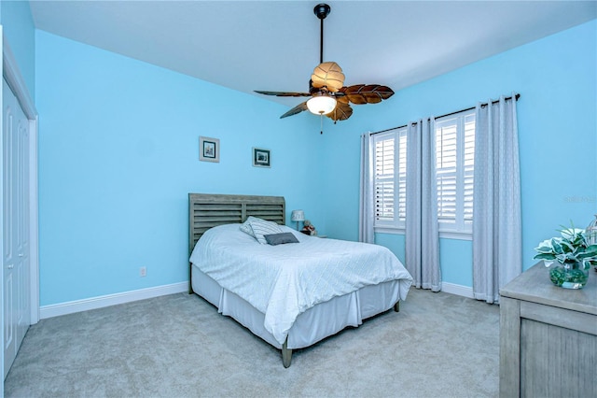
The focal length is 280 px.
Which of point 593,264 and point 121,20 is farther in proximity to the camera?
point 121,20

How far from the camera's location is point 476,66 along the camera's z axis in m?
3.36

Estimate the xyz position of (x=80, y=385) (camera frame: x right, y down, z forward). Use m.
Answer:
(-1.36, 1.16, 1.78)

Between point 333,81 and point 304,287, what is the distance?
60.5 inches

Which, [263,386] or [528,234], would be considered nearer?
[263,386]

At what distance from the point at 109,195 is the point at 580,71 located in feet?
16.1

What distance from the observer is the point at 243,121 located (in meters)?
4.25

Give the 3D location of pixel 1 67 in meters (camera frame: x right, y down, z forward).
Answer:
(-1.59, -0.70, 1.53)

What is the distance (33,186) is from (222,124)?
2175 mm

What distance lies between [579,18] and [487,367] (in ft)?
10.3

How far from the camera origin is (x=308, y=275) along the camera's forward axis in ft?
7.06

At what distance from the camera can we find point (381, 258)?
2764 mm

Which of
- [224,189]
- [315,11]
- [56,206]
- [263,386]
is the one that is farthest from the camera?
[224,189]

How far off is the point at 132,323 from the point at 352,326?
6.72 ft

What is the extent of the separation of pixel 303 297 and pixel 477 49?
3.17 meters

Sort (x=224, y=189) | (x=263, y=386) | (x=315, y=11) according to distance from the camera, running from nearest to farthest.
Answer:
(x=263, y=386)
(x=315, y=11)
(x=224, y=189)

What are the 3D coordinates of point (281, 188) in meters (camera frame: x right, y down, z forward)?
(-0.28, -0.18, 4.68)

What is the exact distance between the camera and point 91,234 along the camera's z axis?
3.05m

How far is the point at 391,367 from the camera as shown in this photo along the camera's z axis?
1969 millimetres

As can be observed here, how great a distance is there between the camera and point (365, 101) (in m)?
2.45

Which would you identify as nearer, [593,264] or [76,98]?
[593,264]

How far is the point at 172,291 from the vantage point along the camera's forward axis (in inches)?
140

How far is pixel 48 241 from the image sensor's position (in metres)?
2.82
